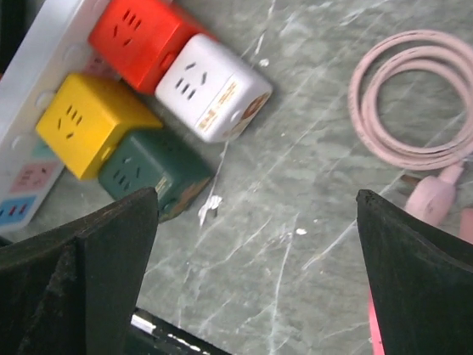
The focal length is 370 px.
**Question:** To slide the plug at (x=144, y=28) toward the centre of the photo, which side of it should I push, right or left?
**Answer:** left

**Question:** To group a napkin with the plug, which side of the photo, left or right, should it be placed on?
**Answer:** left

